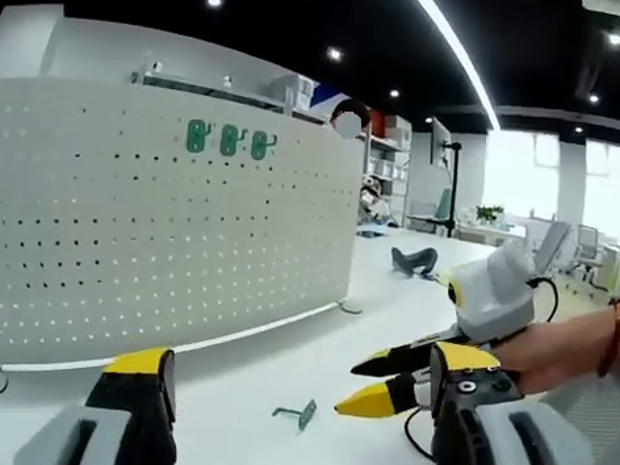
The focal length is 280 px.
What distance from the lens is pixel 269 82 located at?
10.187ft

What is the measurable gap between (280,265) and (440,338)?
0.300m

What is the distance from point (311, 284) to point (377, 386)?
35.1 cm

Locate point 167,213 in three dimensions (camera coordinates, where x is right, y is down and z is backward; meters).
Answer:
(-0.181, -0.023, -0.321)

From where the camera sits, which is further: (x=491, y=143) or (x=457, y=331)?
(x=491, y=143)

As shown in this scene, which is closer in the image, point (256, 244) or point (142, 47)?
point (256, 244)

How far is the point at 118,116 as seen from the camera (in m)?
0.247

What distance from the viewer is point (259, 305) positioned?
0.458 meters

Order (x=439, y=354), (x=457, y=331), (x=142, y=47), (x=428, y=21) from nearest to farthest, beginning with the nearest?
(x=439, y=354)
(x=457, y=331)
(x=142, y=47)
(x=428, y=21)

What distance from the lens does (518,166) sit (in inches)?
162.54

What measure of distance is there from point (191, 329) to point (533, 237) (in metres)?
5.522

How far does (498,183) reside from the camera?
4.429m

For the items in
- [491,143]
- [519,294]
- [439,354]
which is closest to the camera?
[439,354]

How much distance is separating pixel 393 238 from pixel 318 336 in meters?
1.266

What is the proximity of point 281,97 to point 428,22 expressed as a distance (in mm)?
1930

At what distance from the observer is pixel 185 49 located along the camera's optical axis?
225.7 centimetres

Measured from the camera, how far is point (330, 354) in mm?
423

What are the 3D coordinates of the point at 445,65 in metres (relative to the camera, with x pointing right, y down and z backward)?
(1.915, -2.272, -2.984)

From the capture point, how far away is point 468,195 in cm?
484.7

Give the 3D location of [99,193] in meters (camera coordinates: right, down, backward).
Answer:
(-0.244, -0.042, -0.252)

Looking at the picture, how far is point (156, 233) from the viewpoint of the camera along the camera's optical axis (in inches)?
12.39

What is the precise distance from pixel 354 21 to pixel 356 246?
2690mm
